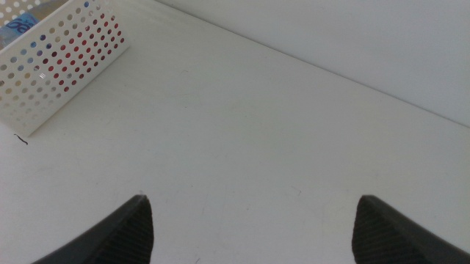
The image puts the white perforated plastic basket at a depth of 17.7 in.
